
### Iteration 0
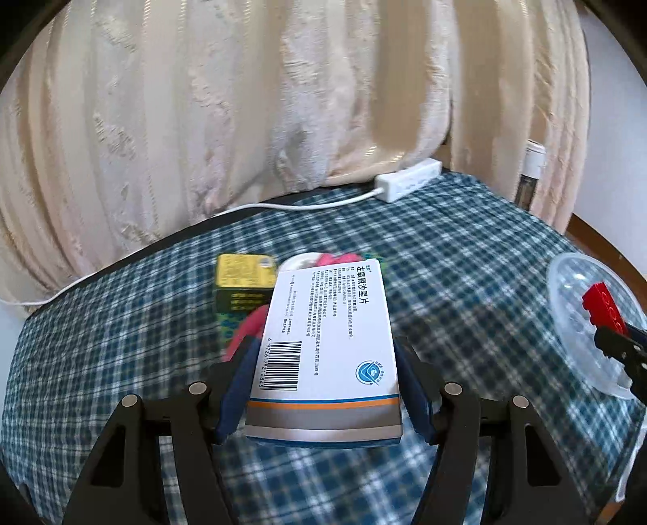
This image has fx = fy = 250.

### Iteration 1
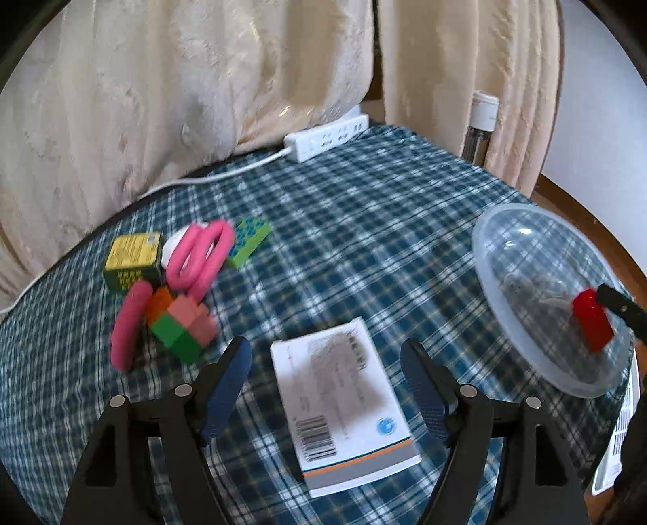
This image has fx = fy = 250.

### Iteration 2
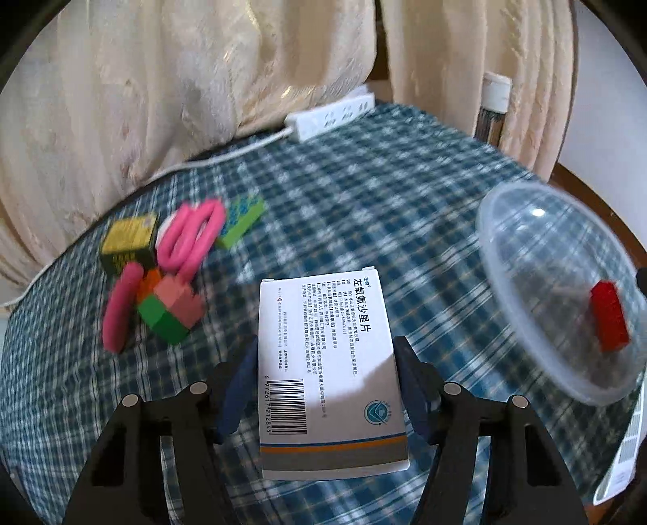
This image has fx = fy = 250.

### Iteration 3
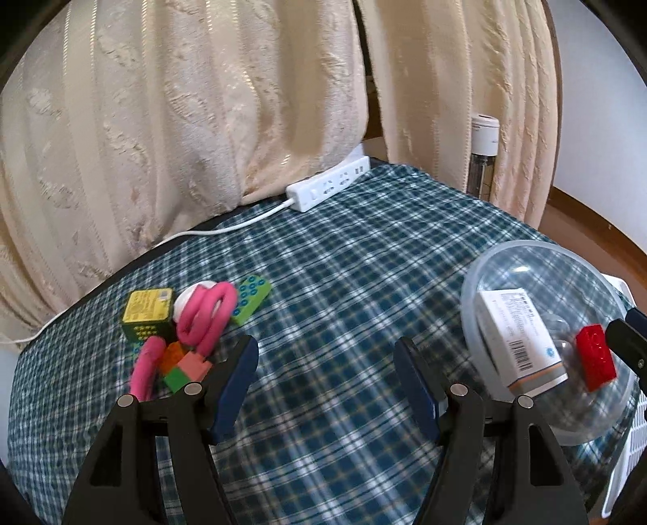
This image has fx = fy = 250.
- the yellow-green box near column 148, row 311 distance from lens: 8.9 inches.
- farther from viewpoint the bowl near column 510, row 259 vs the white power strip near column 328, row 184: The white power strip.
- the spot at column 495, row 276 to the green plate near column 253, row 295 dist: 10.5 inches.
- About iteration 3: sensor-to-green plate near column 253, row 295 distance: 10.2 inches.
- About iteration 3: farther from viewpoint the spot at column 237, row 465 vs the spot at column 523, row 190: The spot at column 523, row 190.
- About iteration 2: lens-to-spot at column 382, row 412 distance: 3.5 inches.
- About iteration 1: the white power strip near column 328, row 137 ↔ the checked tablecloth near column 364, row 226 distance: 8.8 inches.
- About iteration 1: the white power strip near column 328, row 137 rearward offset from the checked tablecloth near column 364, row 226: 5.0 inches.
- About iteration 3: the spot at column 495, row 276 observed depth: 9.0 inches.
